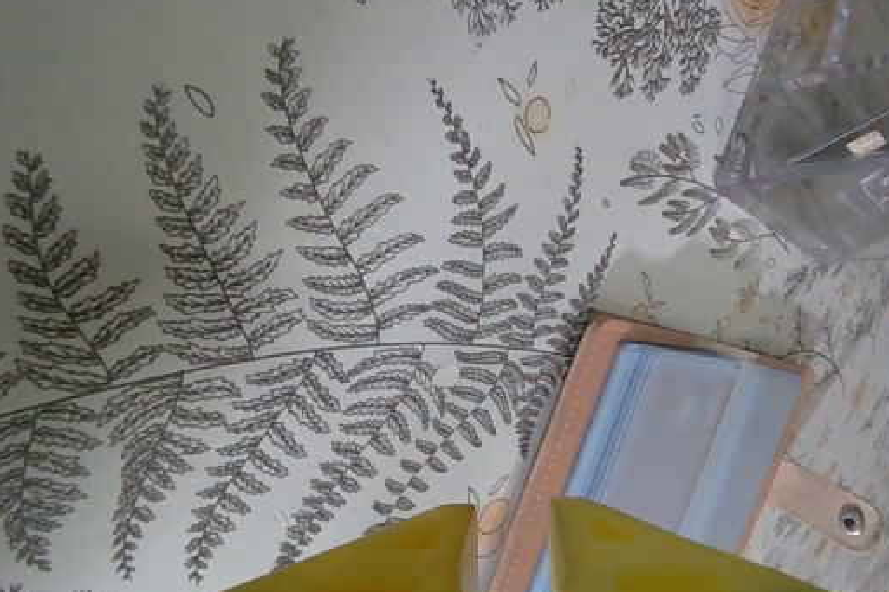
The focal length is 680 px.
Input: I need to center on the card holder @ (671,431). Shift left or right?
Output: To line up with the card holder @ (671,431), the gripper must shift right.
Input: Give me the depth of the card holder @ (671,431). No need to be exact.
Output: From the look of it, the card holder @ (671,431) is 20 centimetres from the camera.
